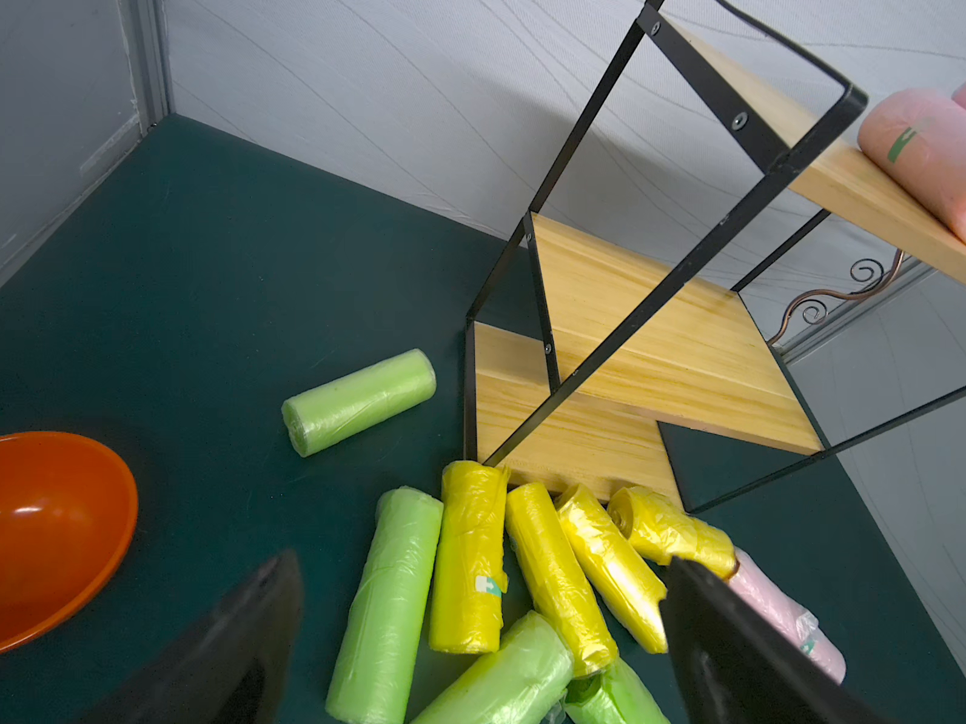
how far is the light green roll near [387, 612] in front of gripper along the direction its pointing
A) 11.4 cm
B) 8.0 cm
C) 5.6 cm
A) 11.4 cm
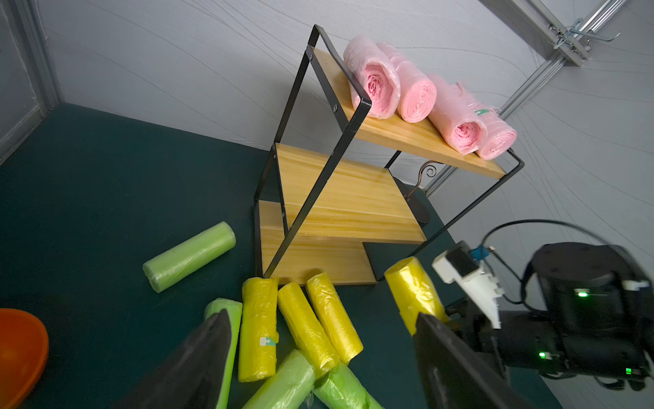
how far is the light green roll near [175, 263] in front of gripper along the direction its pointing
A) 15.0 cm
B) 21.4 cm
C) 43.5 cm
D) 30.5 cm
B) 21.4 cm
